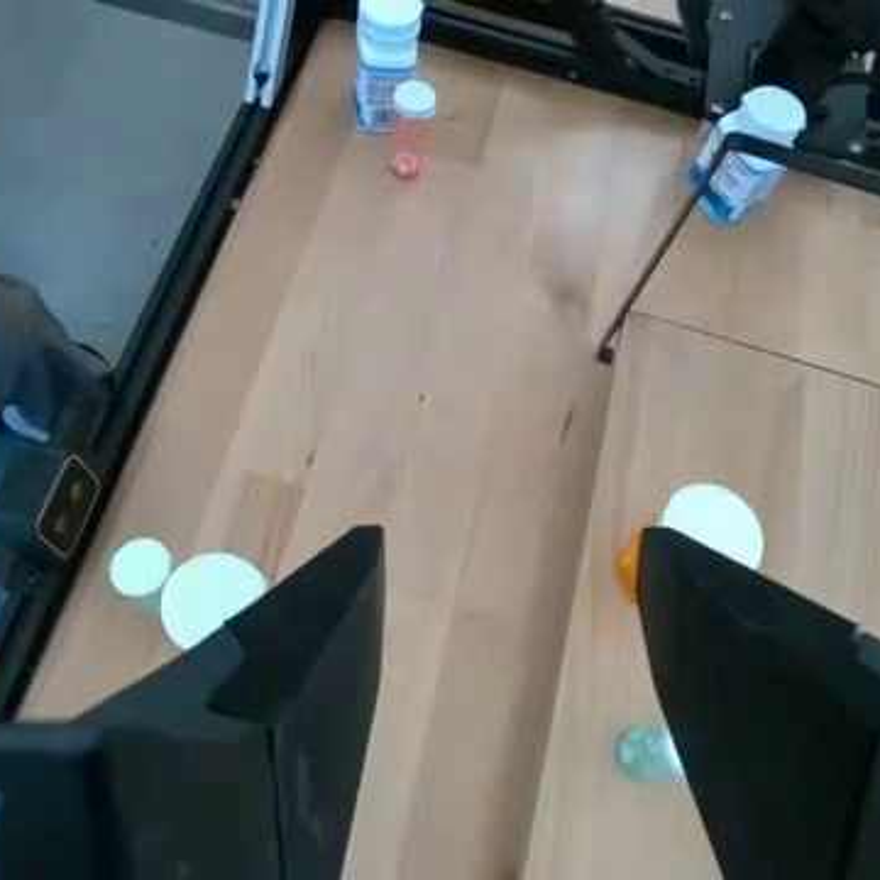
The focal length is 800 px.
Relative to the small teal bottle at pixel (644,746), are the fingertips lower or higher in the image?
higher

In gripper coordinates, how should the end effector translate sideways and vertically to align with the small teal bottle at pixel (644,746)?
right: 8.1 cm / down: 19.5 cm

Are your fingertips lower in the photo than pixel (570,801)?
no

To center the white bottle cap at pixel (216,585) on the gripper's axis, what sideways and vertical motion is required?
left: 10.6 cm / down: 12.8 cm

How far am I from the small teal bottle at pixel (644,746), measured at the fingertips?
27.9 cm

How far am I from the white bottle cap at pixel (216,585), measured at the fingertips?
26.5 cm

